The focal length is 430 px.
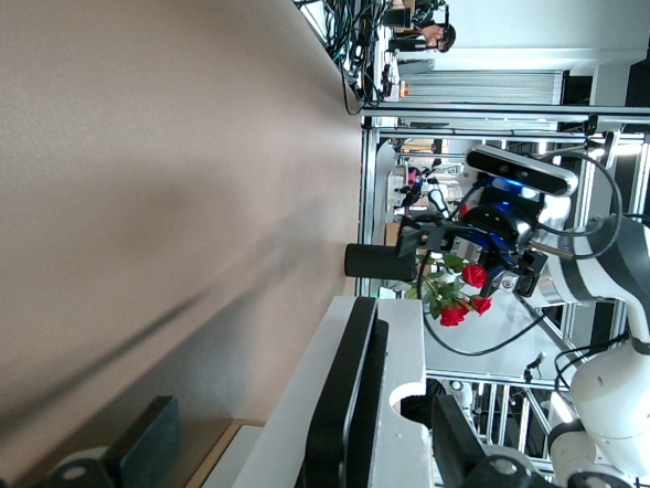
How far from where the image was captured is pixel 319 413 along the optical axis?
161 millimetres

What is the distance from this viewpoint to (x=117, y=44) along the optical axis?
0.244 m

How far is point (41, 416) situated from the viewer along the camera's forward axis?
8.32 inches

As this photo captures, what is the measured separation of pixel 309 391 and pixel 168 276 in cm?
15.4

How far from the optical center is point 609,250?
1.758 ft

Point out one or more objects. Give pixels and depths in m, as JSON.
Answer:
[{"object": "handle", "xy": [342, 415], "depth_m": 0.160}]

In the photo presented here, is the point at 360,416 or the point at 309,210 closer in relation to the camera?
the point at 360,416

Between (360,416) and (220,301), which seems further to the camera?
(220,301)

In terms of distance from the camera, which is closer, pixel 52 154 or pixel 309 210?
pixel 52 154

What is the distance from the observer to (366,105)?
135.5 centimetres

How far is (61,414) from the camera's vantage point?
0.223 metres

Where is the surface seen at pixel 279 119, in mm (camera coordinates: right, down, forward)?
(-58, -160, 551)

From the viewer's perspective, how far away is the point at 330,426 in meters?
0.154

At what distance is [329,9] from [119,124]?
643 millimetres

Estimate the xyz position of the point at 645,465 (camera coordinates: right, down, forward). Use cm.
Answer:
(46.5, 32.2, 60.8)

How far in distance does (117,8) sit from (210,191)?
0.524 ft

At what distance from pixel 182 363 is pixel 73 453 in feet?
0.384

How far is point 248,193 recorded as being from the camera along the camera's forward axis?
46.5 centimetres
